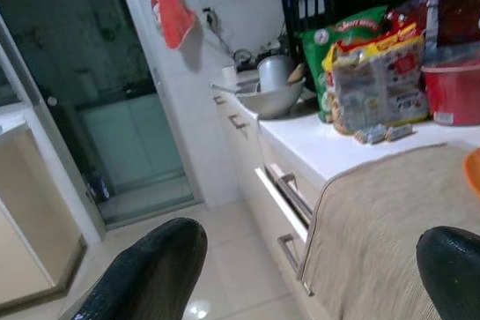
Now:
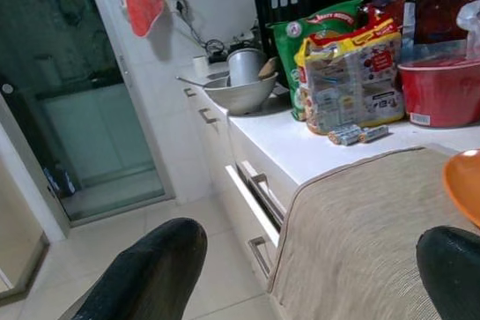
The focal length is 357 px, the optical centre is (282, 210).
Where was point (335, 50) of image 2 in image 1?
[360, 55]
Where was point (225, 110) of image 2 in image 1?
[255, 114]
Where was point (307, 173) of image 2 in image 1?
[335, 168]
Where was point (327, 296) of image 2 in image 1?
[354, 279]
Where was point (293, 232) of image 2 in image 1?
[322, 222]
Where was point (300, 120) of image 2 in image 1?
[327, 122]
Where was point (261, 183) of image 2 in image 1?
[289, 183]
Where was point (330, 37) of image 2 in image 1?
[356, 43]
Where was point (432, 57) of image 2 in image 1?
[455, 59]
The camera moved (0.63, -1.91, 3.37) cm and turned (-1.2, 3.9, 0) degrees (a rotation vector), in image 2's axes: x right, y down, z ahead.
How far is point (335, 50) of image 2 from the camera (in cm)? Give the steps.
In image 1: (360, 55)
Lens distortion: small
Without the rotation = (360, 55) rotated by (1.2, -3.9, 0) degrees = (335, 48)
Disparity in y = 48 - 50 = -2 px, too small to triangulate
Depth ≈ 50.8 cm
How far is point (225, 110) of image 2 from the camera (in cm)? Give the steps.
In image 1: (255, 114)
Lens distortion: small
Without the rotation = (255, 114) rotated by (1.2, -3.9, 0) degrees = (230, 105)
Disparity in x = 230 - 225 = 5 px, too small to triangulate
Depth ≈ 79.9 cm
